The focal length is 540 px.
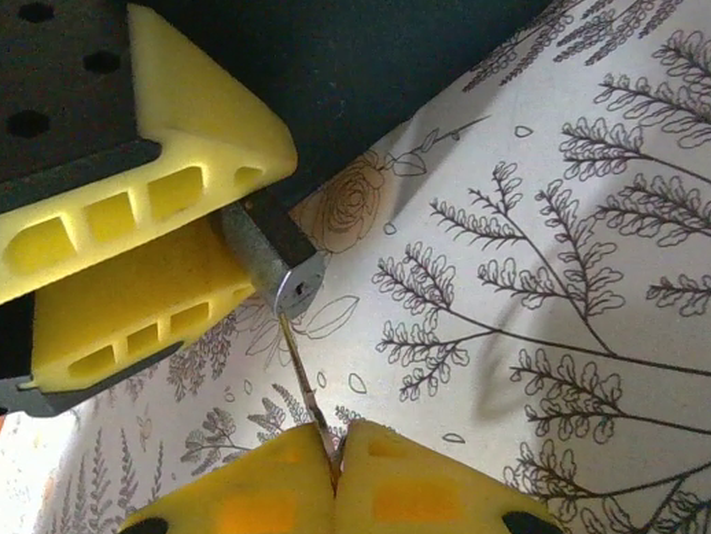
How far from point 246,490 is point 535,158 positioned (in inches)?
3.03

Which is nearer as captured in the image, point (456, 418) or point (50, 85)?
point (50, 85)

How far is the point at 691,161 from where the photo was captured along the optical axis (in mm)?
82

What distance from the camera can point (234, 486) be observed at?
7.2 centimetres

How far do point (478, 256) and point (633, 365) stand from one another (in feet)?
0.12

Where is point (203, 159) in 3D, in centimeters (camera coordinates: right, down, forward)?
(-2.5, -1.8, 8.8)

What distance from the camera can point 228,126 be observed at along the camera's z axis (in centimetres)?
9.3

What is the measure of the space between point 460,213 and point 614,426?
51mm

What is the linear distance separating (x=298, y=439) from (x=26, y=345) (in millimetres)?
62

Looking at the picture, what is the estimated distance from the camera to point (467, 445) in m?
0.10

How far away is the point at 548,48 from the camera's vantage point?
108 mm

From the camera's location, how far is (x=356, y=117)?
125 millimetres

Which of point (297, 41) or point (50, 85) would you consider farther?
point (297, 41)

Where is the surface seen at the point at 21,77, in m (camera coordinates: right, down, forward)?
(-0.051, -0.029, 0.078)

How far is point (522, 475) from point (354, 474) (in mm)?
31

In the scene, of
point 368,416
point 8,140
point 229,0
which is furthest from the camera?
point 368,416

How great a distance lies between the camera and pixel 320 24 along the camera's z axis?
10.3cm

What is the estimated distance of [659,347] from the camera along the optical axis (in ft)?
0.26

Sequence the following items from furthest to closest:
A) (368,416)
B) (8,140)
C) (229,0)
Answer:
(368,416) → (229,0) → (8,140)

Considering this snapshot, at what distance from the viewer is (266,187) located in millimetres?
107

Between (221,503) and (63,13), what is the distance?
0.08 m

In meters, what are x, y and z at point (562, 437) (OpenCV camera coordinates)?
(0.032, 0.026, 0.085)

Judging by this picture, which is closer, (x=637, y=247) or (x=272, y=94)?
(x=637, y=247)
